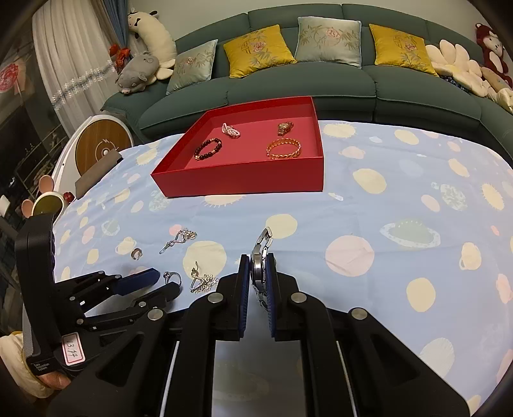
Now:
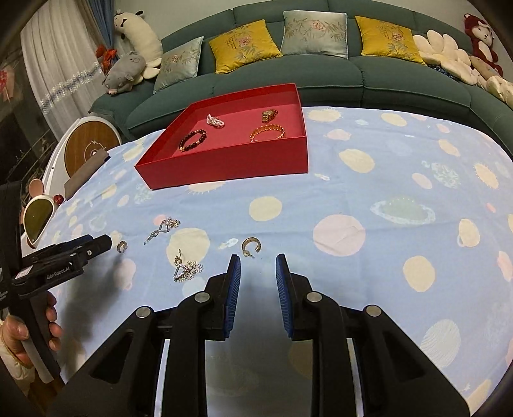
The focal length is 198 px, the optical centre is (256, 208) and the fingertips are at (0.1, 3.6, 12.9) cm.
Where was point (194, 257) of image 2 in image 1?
[210, 271]
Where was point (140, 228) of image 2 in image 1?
[155, 237]
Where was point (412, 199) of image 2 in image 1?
[420, 223]
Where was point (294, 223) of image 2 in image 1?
[308, 242]
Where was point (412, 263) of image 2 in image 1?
[415, 284]
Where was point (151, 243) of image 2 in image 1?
[167, 253]
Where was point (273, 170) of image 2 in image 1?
[290, 187]
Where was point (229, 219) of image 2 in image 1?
[245, 234]
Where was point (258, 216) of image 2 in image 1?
[274, 232]
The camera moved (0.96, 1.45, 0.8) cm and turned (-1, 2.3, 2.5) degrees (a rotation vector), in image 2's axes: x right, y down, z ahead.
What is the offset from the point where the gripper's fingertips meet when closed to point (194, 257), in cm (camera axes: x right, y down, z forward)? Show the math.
Match in image 1: (210, 271)
Lens distortion: small
Without the rotation = (210, 271) rotated by (1, -2.3, -2.5) degrees = (205, 270)
Parallax in y = 270 - 257 = 13 px
Pixels from centre = 270 - 208 = 62 px
Depth = (focal length × move down - pixels from centre × move ahead) / parallax = (198 × 1.45 - 62 × 0.8) / 13 = (287.1 - 49.6) / 13 = 237.5 / 13 = 18.3 cm
Right of the camera ≈ -6.1 cm
Down from the camera ≈ 4.9 cm
From the fingertips = (right, down, depth) - fingertips = (-6.1, 4.9, 18.3) - (0.1, 3.6, 12.9) = (-6.2, 1.3, 5.4) cm
Between the fingers? no
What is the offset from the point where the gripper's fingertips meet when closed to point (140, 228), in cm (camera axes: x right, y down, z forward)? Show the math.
Match in image 1: (155, 237)
Lens distortion: large, but it mostly cancels out here
Without the rotation = (155, 237) rotated by (1, -2.3, -2.5) degrees = (146, 239)
Parallax in y = 239 - 228 = 11 px
Pixels from centre = 239 - 208 = 31 px
Depth = (focal length × move down - pixels from centre × move ahead) / parallax = (198 × 1.45 - 31 × 0.8) / 11 = (287.1 - 24.8) / 11 = 262.3 / 11 = 23.8 cm
Right of the camera ≈ -16.0 cm
Down from the camera ≈ 2.9 cm
From the fingertips = (right, down, depth) - fingertips = (-16.0, 2.9, 23.8) - (0.1, 3.6, 12.9) = (-16.1, -0.7, 10.9) cm
Between the fingers? no
